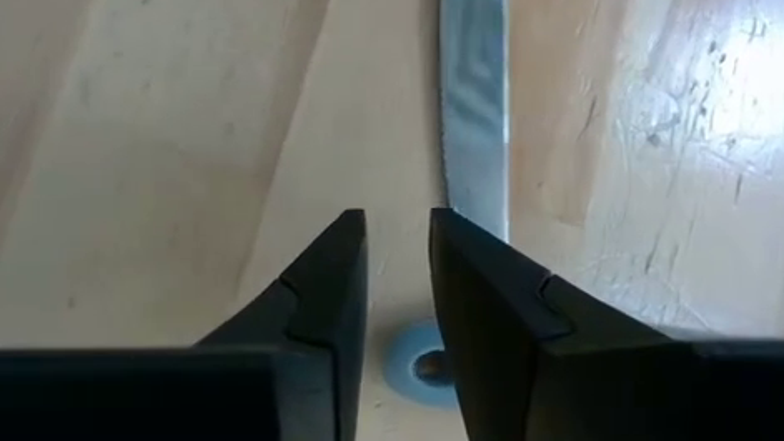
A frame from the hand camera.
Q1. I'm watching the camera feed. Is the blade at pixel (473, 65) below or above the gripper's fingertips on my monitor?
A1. above

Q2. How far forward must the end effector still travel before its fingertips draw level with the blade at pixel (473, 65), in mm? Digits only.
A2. 41

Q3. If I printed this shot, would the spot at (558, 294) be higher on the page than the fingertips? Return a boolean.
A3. false

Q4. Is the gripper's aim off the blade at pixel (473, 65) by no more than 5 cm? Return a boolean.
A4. true

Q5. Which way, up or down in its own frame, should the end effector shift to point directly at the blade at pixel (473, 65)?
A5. up

